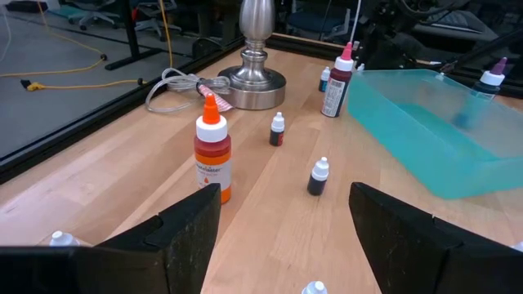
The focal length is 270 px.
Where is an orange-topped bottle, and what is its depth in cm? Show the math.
Position in the image: (211, 138)
Opposite edges: (194, 148), (230, 148)
Size in pixels = 230 - 194 = 36 px
True size ~ 3.3 cm
Distance = focal length * true size / size in pixels = 270 * 3.3 / 36 = 24.8 cm
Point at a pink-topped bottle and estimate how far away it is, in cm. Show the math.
Position in the image: (340, 77)
Opposite edges: (328, 116), (350, 42)
Size in pixels = sqrt((350 - 328)**2 + (116 - 42)**2) = 77 px
True size ~ 12.0 cm
Distance = focal length * true size / size in pixels = 270 * 12.0 / 77 = 42.1 cm
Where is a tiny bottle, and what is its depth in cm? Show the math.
Position in the image: (279, 121)
Opposite edges: (275, 146), (279, 111)
Size in pixels = sqrt((279 - 275)**2 + (146 - 111)**2) = 35 px
True size ~ 4.9 cm
Distance = focal length * true size / size in pixels = 270 * 4.9 / 35 = 37.8 cm
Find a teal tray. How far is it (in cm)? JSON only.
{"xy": [449, 131], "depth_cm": 47.1}
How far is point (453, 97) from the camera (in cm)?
48.6
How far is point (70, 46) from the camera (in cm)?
317.5
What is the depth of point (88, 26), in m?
3.69
